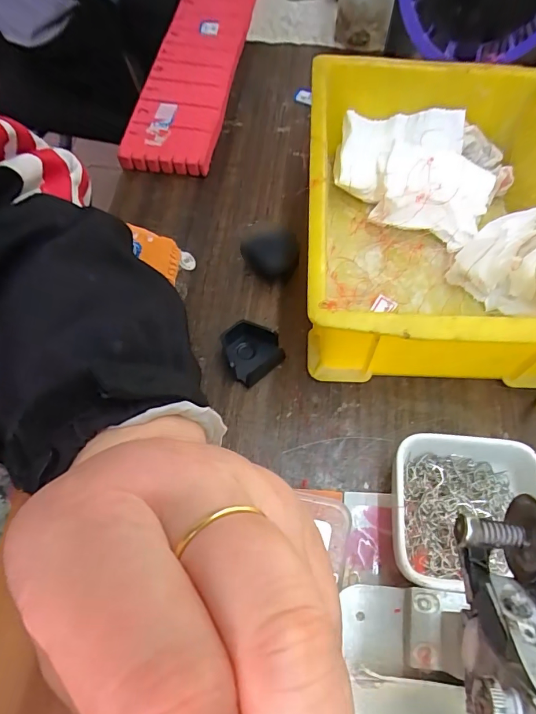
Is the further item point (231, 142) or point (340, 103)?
point (231, 142)

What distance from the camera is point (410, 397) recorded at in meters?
0.276

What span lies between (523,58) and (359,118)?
5.09 inches

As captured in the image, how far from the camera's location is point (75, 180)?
0.257 m

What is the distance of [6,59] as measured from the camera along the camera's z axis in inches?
31.42

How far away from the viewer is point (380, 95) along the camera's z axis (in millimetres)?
348

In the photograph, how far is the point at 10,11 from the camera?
0.732 m

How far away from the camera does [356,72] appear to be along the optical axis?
13.40 inches

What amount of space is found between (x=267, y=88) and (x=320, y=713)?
0.511m

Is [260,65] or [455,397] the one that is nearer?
[455,397]

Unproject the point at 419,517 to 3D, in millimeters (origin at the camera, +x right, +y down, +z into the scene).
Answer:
(85, 90, 220)

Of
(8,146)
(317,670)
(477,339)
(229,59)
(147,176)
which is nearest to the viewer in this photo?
(317,670)

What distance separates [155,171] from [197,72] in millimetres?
130

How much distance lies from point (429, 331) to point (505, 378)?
96 mm

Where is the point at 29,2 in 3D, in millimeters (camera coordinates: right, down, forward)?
(-320, -478, 687)

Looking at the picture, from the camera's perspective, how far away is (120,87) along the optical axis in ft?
2.415

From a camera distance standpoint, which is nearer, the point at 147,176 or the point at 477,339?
the point at 477,339

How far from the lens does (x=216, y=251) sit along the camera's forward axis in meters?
0.346

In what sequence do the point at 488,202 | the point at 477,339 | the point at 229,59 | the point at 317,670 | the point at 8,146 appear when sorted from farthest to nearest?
the point at 229,59
the point at 488,202
the point at 8,146
the point at 477,339
the point at 317,670

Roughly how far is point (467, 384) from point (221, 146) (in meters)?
0.308

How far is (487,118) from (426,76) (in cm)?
6.1

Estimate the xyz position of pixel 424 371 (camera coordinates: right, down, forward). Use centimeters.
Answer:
(10.6, 1.1, 27.8)

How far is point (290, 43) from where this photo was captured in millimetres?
513
